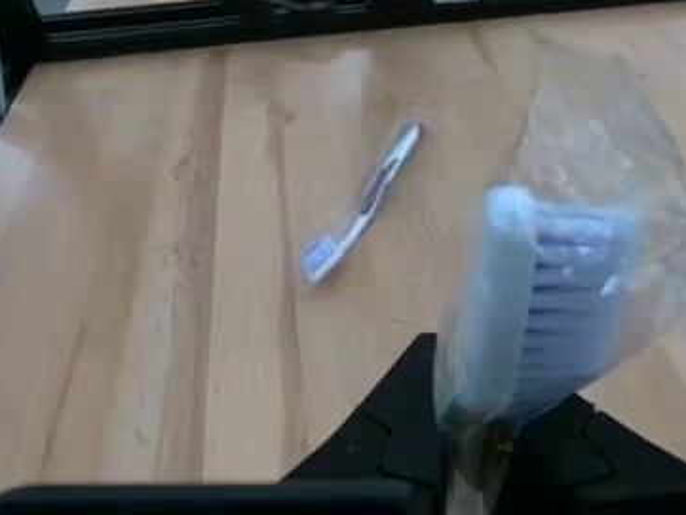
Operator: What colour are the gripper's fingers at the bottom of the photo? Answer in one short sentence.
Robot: The gripper's fingers are black.
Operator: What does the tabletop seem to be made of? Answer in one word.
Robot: Wood
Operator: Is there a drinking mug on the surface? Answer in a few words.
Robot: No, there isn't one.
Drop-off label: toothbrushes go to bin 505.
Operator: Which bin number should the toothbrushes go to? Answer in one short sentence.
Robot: The toothbrushes should go to bin 505.
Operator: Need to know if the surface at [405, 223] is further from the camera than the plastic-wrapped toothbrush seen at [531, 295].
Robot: Yes.
